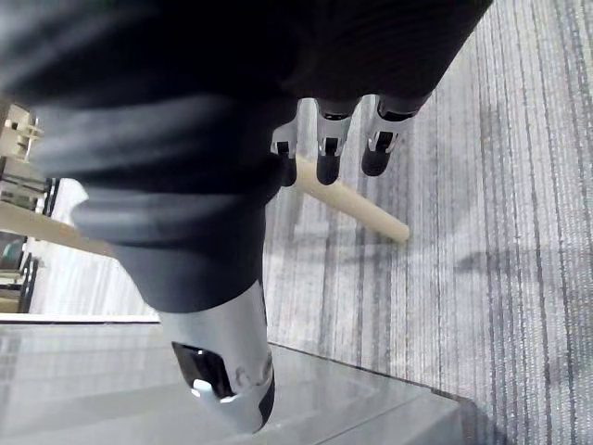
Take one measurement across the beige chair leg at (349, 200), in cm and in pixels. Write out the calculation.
Real span ≈ 2.5 cm
Edge pixels: (342, 212), (355, 192)
Span in the image = √((355 - 342)² + (212 - 192)²) = 24 px
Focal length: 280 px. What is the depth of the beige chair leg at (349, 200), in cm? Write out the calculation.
Distance from the camera = focal length · real span / span in the image = 280 · 2.5 / 24 = 29.2 cm
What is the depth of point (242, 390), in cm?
6.3
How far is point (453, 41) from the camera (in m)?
0.067
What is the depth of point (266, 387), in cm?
6.8
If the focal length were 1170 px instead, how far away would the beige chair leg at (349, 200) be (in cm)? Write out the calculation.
Distance from the camera = focal length · real span / span in the image = 1170 · 2.5 / 24 = 121.9 cm
